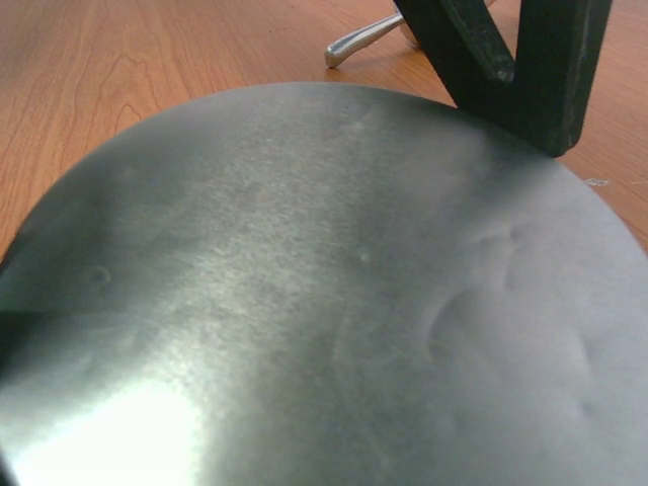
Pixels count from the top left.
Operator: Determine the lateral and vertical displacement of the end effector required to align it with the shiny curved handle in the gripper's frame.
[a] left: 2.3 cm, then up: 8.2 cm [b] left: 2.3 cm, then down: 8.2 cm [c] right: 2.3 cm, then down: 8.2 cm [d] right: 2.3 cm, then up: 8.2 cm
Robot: [d] right: 2.3 cm, then up: 8.2 cm
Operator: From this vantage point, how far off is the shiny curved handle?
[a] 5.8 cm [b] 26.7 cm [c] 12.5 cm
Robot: [b] 26.7 cm
